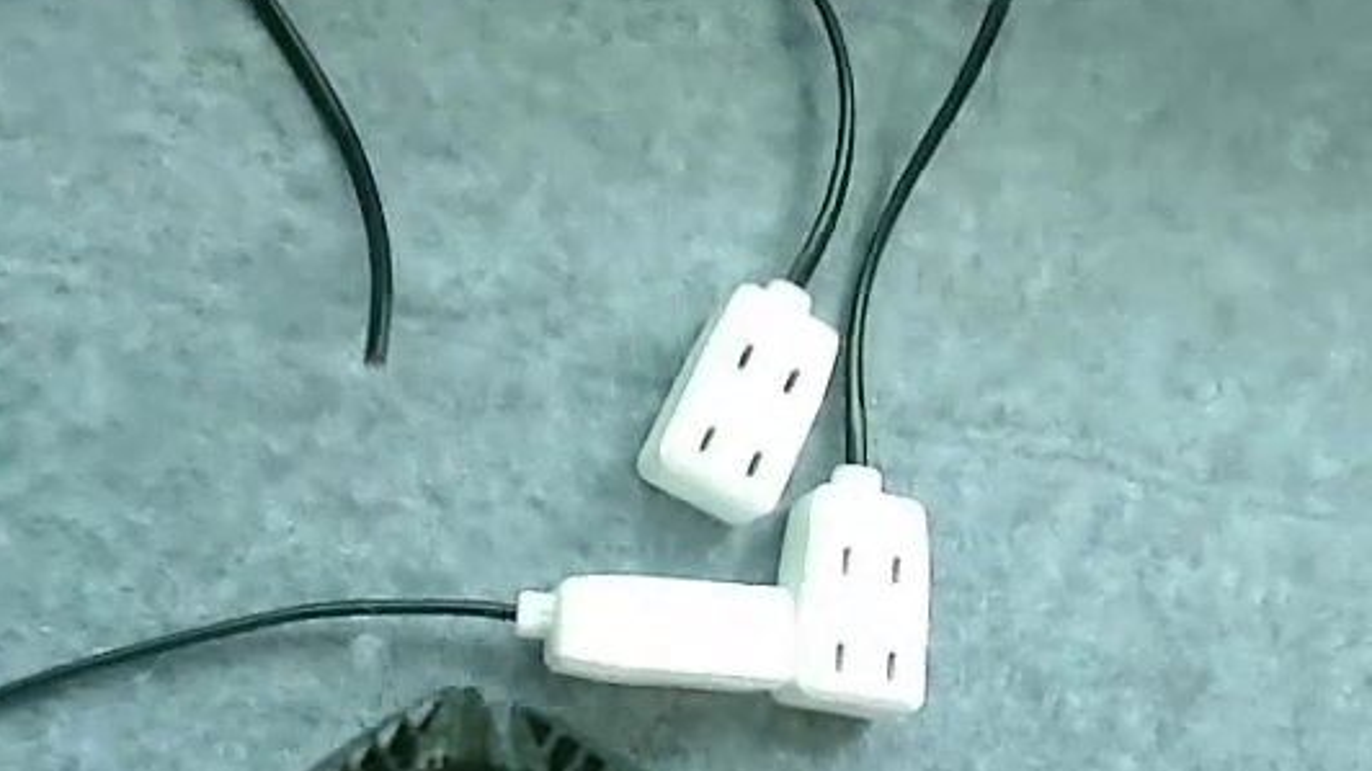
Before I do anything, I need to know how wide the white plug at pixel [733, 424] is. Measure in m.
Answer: Best guess: 0.031m.
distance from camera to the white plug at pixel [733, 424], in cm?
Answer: 25.6cm from the camera.
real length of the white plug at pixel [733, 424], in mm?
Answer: Estimated 58mm.
